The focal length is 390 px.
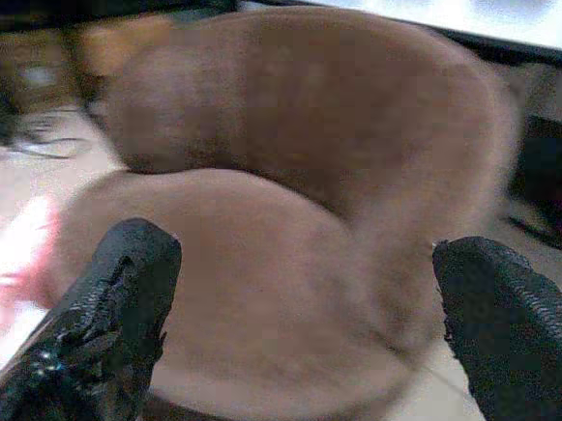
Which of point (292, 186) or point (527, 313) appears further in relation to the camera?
point (292, 186)

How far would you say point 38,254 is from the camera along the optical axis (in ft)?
2.453

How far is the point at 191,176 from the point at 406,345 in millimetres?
586

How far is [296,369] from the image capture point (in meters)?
0.511

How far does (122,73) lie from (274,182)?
41.0 cm

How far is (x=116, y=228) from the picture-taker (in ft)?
0.279

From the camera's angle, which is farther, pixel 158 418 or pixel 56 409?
pixel 158 418

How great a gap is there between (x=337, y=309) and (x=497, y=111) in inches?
14.22

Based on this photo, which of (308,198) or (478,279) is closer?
(478,279)

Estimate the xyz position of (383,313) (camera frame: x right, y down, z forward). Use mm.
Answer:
(136, 137, 522)

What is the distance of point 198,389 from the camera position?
0.488 metres

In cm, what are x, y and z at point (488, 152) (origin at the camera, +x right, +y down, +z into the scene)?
(26.2, -7.4, 49.8)

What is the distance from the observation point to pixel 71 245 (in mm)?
686

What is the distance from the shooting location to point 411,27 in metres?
0.718

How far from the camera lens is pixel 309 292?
606 mm

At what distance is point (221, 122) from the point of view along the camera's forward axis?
88.9cm

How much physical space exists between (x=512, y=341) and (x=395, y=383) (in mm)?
523
